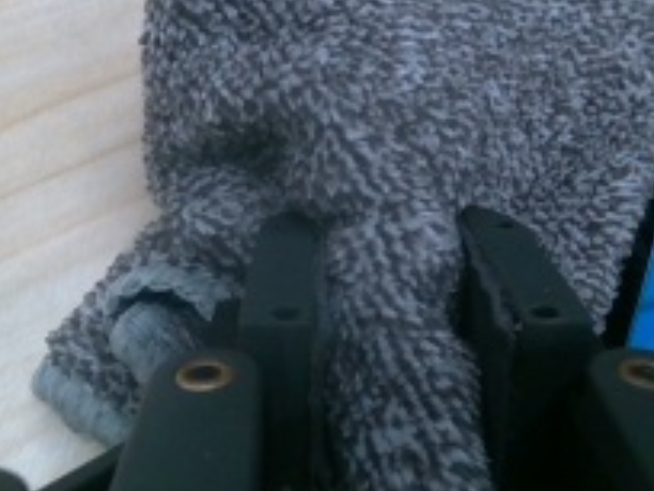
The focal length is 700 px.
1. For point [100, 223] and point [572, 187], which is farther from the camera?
point [100, 223]
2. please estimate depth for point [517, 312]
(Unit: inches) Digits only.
2.8
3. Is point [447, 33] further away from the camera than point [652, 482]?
Yes.
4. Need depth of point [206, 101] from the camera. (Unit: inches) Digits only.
3.4
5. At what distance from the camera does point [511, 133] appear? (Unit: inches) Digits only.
3.7
